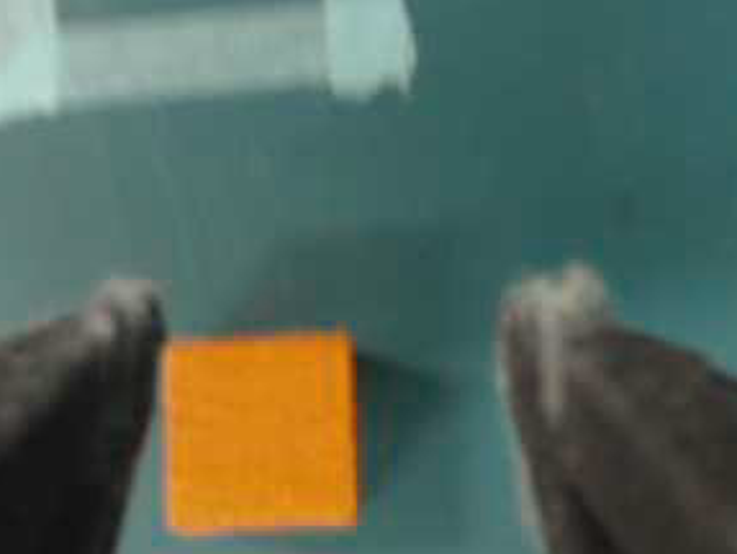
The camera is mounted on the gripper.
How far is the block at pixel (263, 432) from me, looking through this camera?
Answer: approx. 21.4 cm
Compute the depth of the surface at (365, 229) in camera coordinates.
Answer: approx. 24.6 cm
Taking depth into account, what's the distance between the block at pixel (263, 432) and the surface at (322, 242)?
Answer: approx. 4.1 cm
